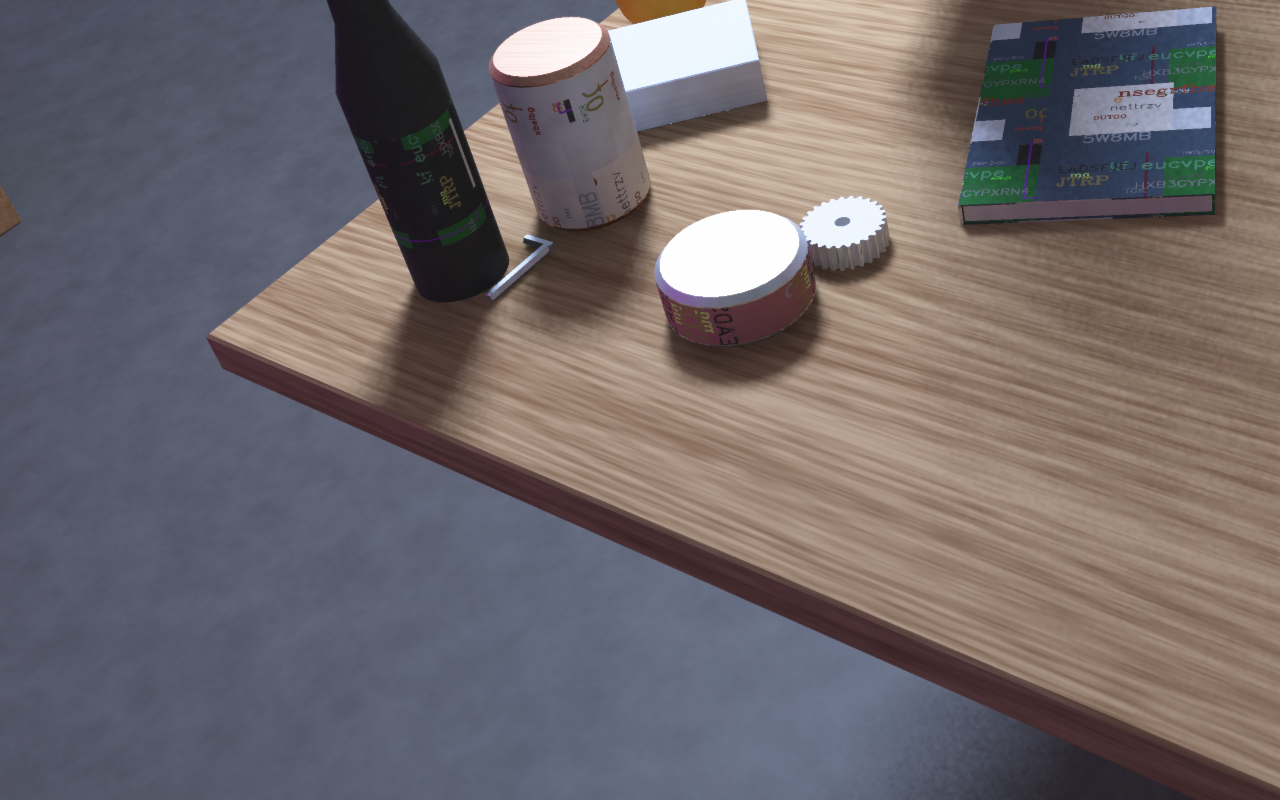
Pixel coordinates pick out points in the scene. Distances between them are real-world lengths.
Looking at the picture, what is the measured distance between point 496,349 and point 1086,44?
40.8 cm

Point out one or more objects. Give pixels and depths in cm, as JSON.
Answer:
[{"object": "box", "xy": [689, 64], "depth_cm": 103.7}, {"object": "can", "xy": [735, 278], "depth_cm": 84.4}]

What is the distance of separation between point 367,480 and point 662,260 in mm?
1155

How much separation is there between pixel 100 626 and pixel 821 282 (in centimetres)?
128.1

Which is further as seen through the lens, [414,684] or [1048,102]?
[414,684]

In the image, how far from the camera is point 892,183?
0.936m

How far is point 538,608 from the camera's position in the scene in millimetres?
1727

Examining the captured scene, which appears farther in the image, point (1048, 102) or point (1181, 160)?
point (1048, 102)

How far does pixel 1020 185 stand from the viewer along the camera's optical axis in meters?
0.882

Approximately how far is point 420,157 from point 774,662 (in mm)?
848

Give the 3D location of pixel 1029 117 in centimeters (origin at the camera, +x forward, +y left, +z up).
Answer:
(92.9, -22.8, 16.5)

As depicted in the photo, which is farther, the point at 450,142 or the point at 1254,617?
the point at 450,142

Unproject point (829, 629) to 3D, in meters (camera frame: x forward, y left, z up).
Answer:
(0.723, -0.086, -0.104)

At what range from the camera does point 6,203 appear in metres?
2.661

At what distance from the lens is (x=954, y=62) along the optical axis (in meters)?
1.021

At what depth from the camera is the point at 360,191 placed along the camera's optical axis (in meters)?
2.497

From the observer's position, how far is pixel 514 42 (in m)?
0.945

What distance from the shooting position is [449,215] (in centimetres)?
91.6
